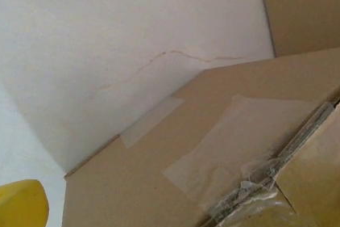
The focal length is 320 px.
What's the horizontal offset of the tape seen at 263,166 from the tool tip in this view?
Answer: 0.6 inches right
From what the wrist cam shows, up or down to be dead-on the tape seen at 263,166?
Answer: up
